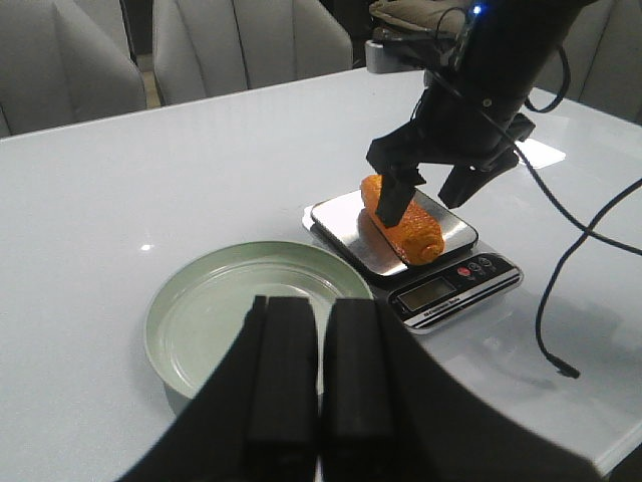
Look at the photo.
Using depth, how far is point (322, 180) from point (394, 214) (centimetres)? Round it. Just the number.
Answer:
25
What's the as-the-crow-flies distance from point (307, 308) to point (15, 206) (centimetres)? Round it. Just the number.
Answer:
63
i need the depth for point (195, 345)
Measure in centimetres. Round it. Just the number.
Answer:
42
Tell me the distance between point (195, 345) and point (475, 208). Measure in centimetres. Round it. Just the number.
Answer:
38
What distance is point (15, 206) from the camera at (centimetres)? Round it. Just the number.
Answer:
61
What's the range from the camera to point (322, 180) (centimetres)? Round it. Just the number.
Answer:
67
